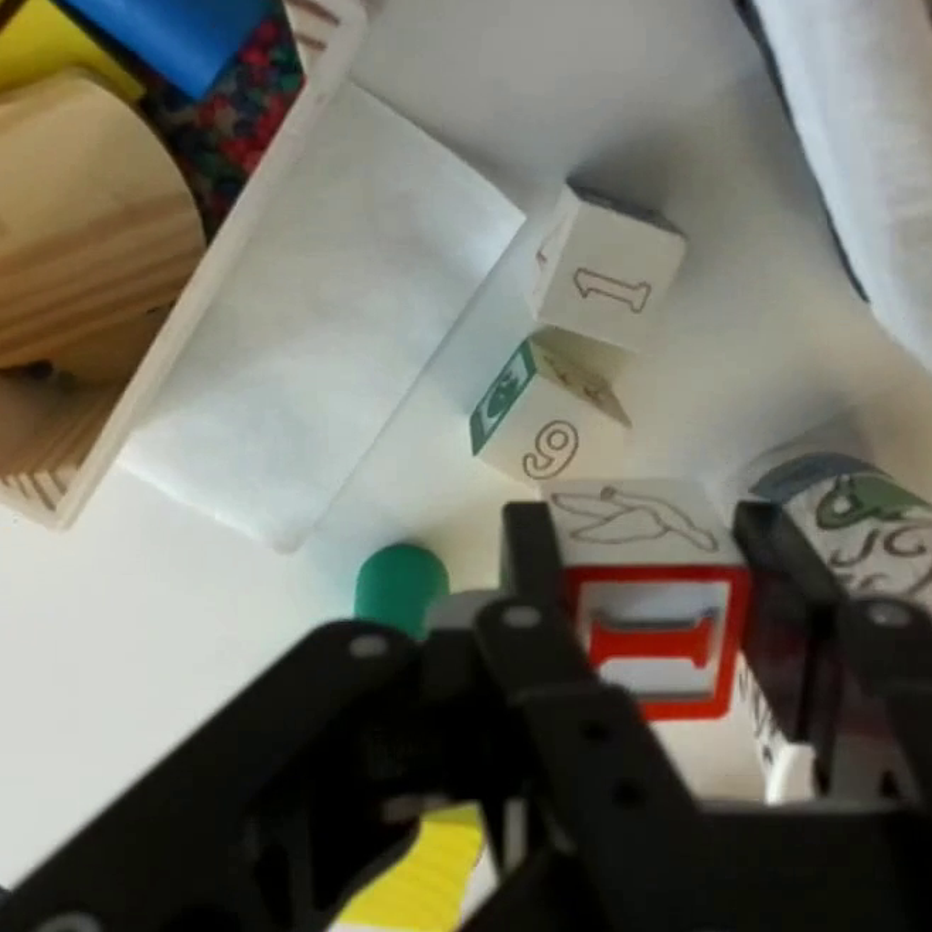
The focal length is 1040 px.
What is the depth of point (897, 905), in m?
0.084
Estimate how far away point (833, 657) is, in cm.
12.5
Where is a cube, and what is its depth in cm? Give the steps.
Location: (655, 632)
Endpoints: (634, 480), (684, 720)
Size in the image = sqrt((684 - 634)^2 + (720 - 480)^2) = 245 px
True size: about 3.9 cm
Distance from the camera = focal length * true size / size in the image = 1040 * 3.9 / 245 = 16.6 cm
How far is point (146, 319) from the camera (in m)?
0.270
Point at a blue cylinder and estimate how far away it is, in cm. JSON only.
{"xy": [159, 19], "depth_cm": 22.1}
